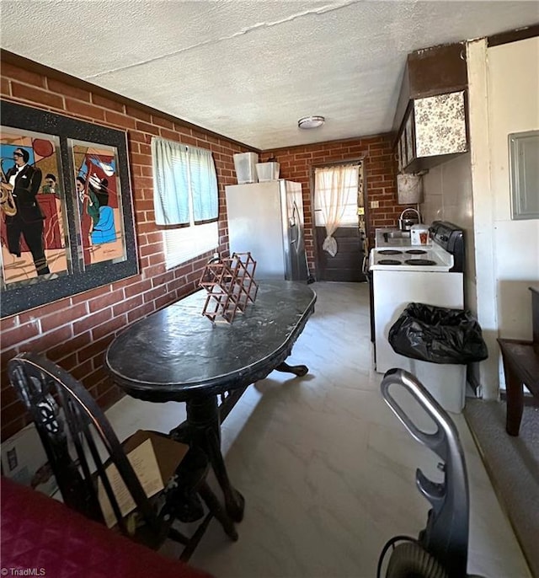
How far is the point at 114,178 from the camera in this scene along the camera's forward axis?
260 centimetres

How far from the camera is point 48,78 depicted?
2123mm

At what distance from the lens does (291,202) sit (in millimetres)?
4738

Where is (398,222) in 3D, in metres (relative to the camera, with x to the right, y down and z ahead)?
(1.87, -0.97, 5.16)

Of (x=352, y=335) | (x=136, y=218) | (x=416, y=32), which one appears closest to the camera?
(x=416, y=32)

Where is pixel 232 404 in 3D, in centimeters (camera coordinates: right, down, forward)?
(-22, 67, 207)

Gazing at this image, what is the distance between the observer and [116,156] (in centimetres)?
263

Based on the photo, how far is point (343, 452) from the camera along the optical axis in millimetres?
1916

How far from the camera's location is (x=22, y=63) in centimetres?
191

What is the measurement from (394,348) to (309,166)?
386cm

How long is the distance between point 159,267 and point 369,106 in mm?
2460

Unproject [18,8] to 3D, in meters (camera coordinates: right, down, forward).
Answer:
(-1.01, -1.13, 1.44)

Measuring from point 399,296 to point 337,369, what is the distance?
0.78 m

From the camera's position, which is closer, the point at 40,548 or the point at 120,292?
the point at 40,548

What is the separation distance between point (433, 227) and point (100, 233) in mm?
2822

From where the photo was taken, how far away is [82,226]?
233 centimetres

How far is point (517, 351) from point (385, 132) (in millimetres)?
3785

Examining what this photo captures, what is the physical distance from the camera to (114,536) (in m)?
0.80

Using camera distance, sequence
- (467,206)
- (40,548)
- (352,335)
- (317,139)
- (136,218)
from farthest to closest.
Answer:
(317,139), (352,335), (136,218), (467,206), (40,548)

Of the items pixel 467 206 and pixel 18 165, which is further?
pixel 467 206

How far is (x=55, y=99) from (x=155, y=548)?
95.5 inches

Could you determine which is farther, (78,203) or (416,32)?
(78,203)

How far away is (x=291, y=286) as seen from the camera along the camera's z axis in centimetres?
254
